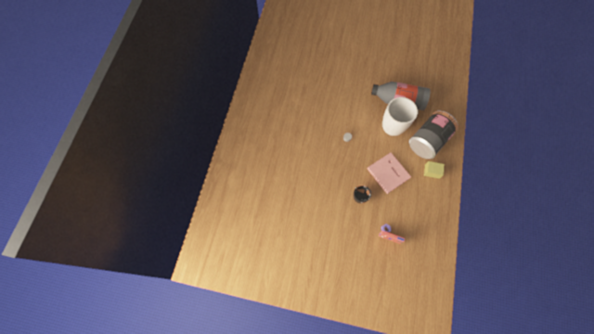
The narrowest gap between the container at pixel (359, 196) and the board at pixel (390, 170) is 4.0 cm.
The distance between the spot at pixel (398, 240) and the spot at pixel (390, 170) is 18.3 cm.
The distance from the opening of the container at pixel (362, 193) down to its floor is 2.3 cm.
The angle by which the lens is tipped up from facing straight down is 20°.
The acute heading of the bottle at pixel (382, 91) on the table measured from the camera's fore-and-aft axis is 77°.
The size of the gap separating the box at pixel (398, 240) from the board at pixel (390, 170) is 10.4 cm.
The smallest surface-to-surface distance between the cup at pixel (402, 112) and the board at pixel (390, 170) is 5.2 cm.
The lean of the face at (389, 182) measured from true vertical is 90°.
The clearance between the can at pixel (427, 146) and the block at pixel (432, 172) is 0.8 cm.
